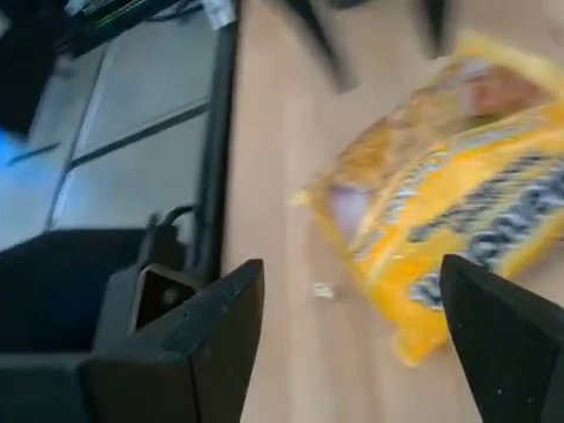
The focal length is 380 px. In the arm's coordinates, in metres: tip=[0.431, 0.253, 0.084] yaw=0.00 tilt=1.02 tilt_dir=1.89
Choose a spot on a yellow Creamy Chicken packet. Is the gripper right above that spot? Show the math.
Yellow Creamy Chicken packet: at (524, 153)
Where the gripper would land: (415, 337)
Gap right in the image: about 0.063 m
Gap up in the image: about 0.070 m
Image right, in the arm's axes = (cos(yaw), sin(yaw)) = (cos(0.00), sin(0.00)) = (1.000, 0.000)
Image up, in the arm's axes = (-sin(yaw), cos(yaw)) = (0.000, 1.000)
Move = gap right * image right + gap up * image up = 0.063 * (1.000, 0.000) + 0.070 * (0.000, 1.000) = (0.063, 0.070) m
Target = tip + move = (0.431, 0.253) + (0.063, 0.070) = (0.494, 0.323) m
Distance to move = sqrt(0.063^2 + 0.070^2) = 0.094 m
Lined up (within 0.02 m)? 0.094 >= 0.02, so no
